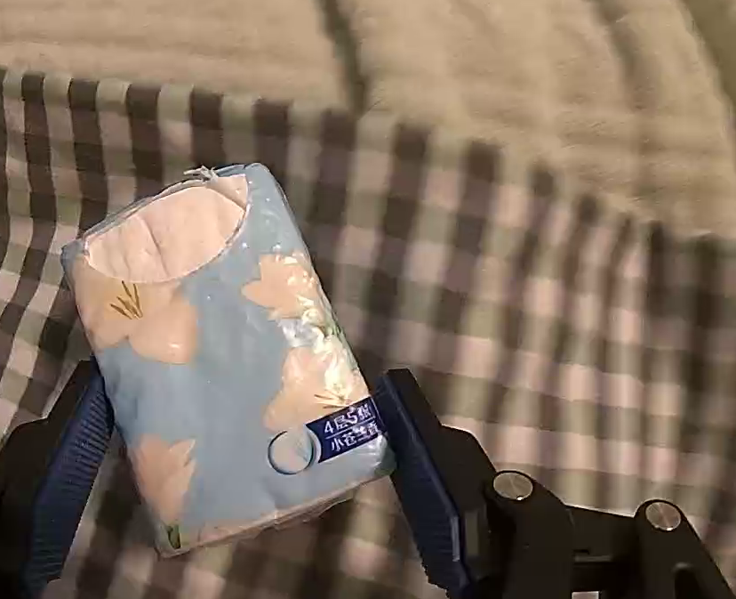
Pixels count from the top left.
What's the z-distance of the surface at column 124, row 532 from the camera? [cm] 12.6 centimeters
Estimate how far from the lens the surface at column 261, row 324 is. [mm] 95 millimeters
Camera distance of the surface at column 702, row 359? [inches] 5.8 inches
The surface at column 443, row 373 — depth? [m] 0.135 meters
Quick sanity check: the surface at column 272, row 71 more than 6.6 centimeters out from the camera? Yes
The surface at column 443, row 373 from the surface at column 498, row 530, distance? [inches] 2.4 inches
